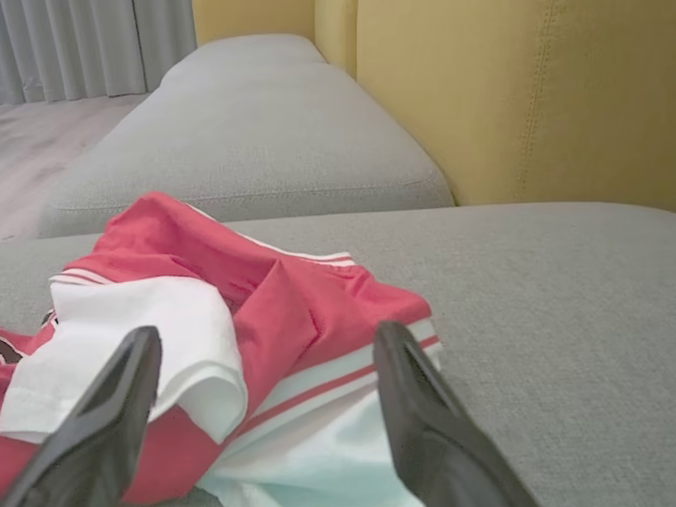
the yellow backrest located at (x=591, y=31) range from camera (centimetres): 57.0
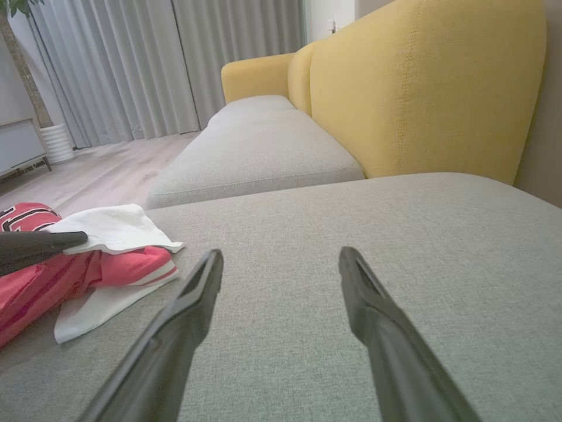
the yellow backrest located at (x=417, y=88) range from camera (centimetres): 57.6
